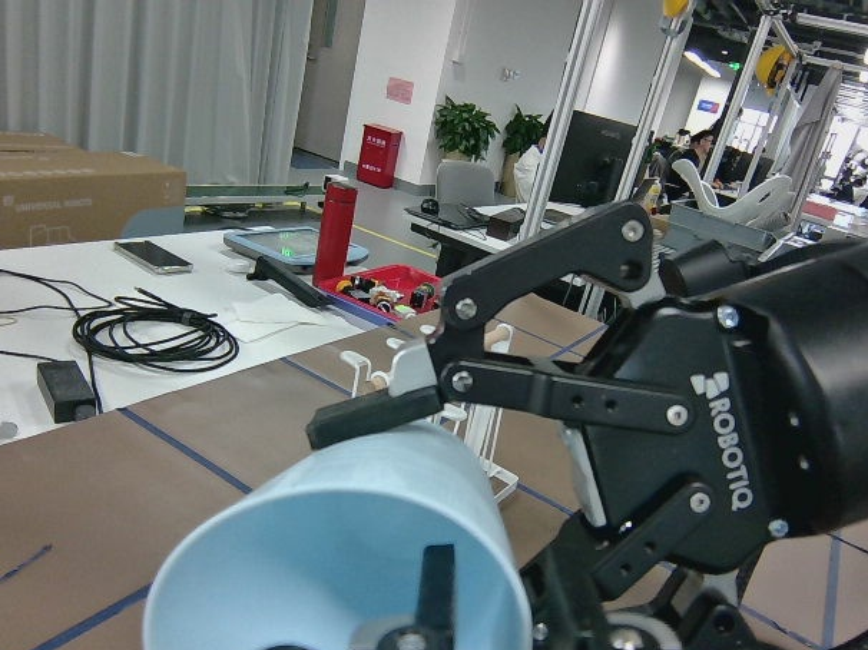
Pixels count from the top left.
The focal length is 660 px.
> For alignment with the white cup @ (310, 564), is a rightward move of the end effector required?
No
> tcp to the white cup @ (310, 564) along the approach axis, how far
23 millimetres
